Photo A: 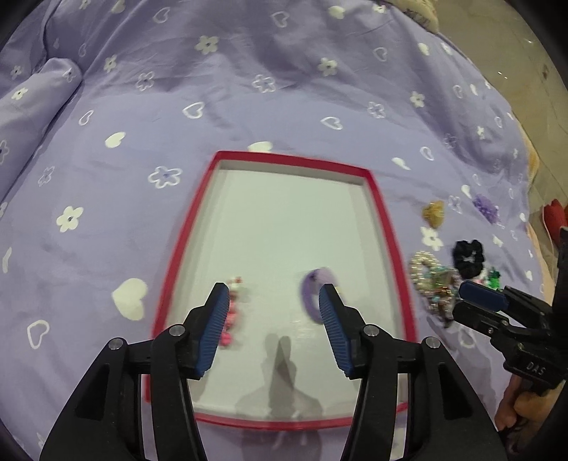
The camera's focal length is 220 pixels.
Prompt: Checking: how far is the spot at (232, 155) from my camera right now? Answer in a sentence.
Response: The spot at (232, 155) appears at a camera distance of 0.271 metres.

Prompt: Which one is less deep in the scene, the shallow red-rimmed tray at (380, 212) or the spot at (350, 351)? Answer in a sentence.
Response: Checking the shallow red-rimmed tray at (380, 212) against the spot at (350, 351), the one with less depth is the spot at (350, 351).

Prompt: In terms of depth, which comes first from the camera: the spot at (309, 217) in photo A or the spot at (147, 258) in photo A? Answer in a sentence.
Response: Between the spot at (147, 258) in photo A and the spot at (309, 217) in photo A, the nearer to the camera turns out to be the spot at (147, 258) in photo A.

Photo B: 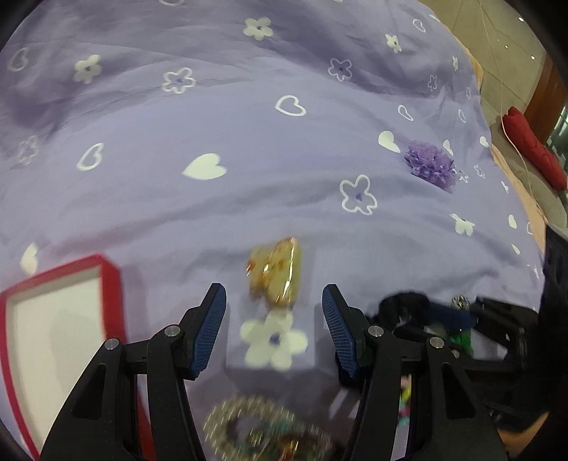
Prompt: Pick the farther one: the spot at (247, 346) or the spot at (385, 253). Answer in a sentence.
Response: Measured from the camera, the farther of the spot at (247, 346) and the spot at (385, 253) is the spot at (385, 253).

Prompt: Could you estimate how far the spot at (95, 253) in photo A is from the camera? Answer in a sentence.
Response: The spot at (95, 253) in photo A sits 0.172 metres from the camera.

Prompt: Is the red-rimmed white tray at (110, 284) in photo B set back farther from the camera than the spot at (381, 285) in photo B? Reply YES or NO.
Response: NO

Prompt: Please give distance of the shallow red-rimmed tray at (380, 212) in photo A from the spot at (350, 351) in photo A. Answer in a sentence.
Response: The segment joining the shallow red-rimmed tray at (380, 212) in photo A and the spot at (350, 351) in photo A has a length of 0.209 metres.

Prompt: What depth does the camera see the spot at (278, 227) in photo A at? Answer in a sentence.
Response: As far as I can tell, the spot at (278, 227) in photo A is 0.235 metres from the camera.

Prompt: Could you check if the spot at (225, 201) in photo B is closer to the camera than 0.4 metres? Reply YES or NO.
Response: YES

